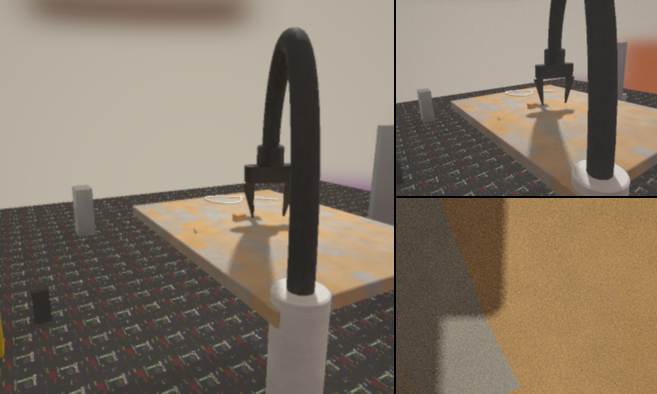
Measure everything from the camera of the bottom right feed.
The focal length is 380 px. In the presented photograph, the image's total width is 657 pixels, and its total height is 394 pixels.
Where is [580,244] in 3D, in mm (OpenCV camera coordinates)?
(17, -17, 122)

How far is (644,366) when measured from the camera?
0.13 m

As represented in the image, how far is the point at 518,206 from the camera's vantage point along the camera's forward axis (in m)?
0.12

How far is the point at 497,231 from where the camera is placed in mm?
119

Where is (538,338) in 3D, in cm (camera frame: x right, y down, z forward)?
(0.4, 1.4, 12.7)

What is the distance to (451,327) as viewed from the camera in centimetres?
12.4

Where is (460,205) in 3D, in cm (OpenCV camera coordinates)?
(-2.1, -2.8, 11.7)

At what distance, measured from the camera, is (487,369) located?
0.13 m

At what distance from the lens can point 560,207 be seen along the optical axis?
0.392ft

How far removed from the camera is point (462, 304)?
0.12 m

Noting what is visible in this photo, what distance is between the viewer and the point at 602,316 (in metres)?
0.13

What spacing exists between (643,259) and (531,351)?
48 mm

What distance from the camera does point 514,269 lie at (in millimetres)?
122

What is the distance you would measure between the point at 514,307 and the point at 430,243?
0.03 m
